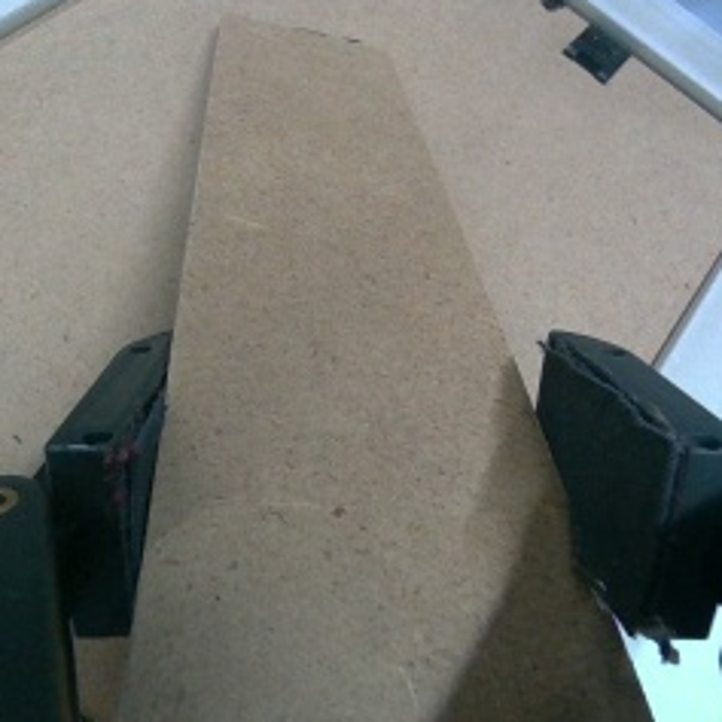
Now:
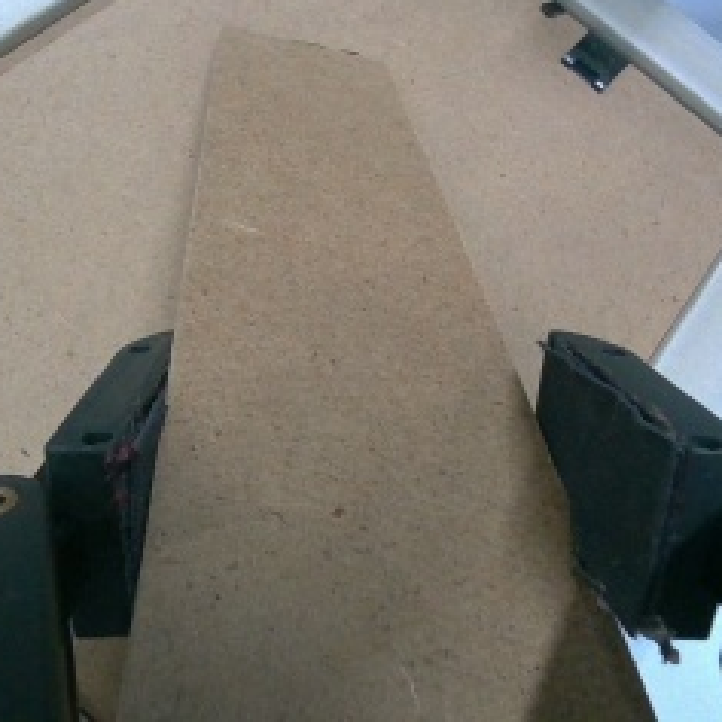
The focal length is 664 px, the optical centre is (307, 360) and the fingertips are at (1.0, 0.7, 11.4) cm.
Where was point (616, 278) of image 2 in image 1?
[627, 265]
